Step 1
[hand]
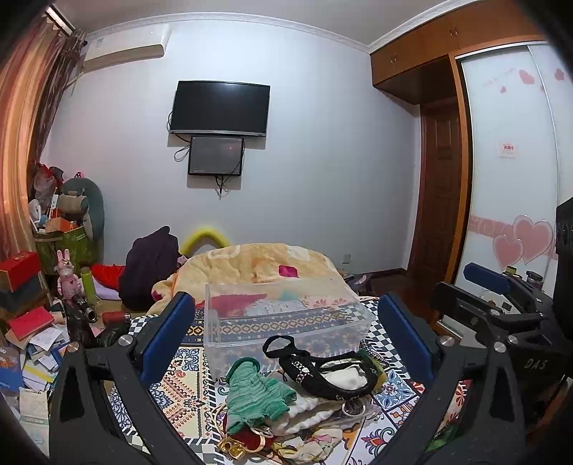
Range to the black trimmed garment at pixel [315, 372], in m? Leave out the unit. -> 0.21
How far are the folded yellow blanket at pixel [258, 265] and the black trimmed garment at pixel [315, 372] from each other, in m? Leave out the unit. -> 0.73
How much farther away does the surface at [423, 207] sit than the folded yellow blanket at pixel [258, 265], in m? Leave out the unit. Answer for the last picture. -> 1.15
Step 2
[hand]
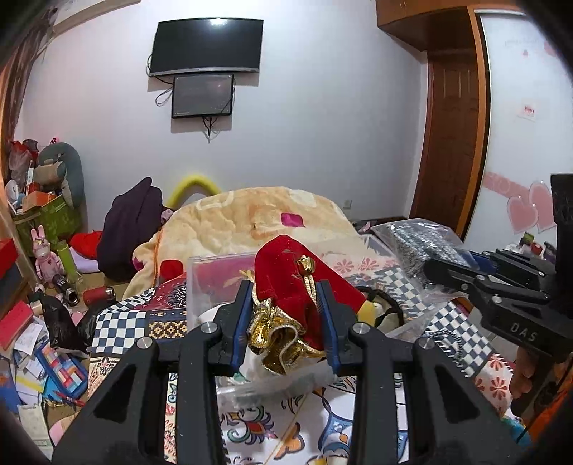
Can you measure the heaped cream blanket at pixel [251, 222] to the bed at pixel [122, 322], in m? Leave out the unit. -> 0.57
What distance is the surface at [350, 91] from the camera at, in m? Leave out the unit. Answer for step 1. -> 1.72
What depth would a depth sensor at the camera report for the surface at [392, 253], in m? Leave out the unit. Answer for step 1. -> 2.28
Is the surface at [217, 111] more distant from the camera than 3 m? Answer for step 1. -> nope
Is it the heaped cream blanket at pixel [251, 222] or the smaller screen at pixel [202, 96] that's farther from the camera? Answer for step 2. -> smaller screen
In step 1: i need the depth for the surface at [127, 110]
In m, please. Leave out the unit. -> 1.20
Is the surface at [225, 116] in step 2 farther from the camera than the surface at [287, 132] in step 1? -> nope
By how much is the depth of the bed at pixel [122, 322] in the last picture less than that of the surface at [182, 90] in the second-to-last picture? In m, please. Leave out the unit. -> 1.05
